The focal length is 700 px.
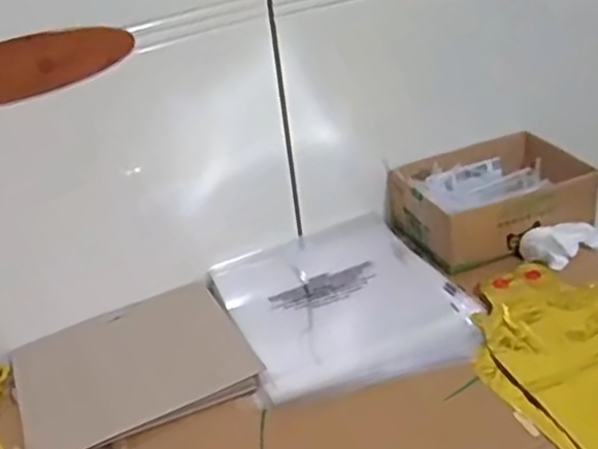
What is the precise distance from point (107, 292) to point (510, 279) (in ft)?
1.329

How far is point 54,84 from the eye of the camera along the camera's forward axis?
59.8cm

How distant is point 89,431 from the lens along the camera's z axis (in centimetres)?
58.7

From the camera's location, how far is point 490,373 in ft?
1.986

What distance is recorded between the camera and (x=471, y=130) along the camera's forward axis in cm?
136.6

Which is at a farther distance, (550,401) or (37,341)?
(37,341)

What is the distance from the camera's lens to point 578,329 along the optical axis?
2.072ft

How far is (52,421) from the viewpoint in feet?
1.971

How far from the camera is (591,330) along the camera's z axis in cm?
62.9

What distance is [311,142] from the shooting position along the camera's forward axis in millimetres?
746

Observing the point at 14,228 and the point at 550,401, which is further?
the point at 14,228

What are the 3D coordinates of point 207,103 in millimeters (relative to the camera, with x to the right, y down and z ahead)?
(-91, -121, 699)

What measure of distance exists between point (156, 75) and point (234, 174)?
0.131 meters

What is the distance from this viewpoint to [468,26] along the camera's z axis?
1.319 m

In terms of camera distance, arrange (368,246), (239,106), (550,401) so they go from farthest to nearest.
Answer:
(368,246) → (239,106) → (550,401)

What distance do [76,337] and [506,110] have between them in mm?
947

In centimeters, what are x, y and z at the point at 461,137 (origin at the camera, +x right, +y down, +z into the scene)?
(31.8, -17.0, 138.3)

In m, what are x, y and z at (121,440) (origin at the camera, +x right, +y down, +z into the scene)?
(-0.148, 0.179, 0.581)

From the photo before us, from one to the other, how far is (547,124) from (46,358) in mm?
1020

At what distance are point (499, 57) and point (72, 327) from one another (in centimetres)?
95.7

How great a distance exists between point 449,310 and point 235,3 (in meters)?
0.351

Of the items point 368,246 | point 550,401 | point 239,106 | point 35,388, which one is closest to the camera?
point 550,401

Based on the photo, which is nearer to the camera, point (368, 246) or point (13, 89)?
point (13, 89)
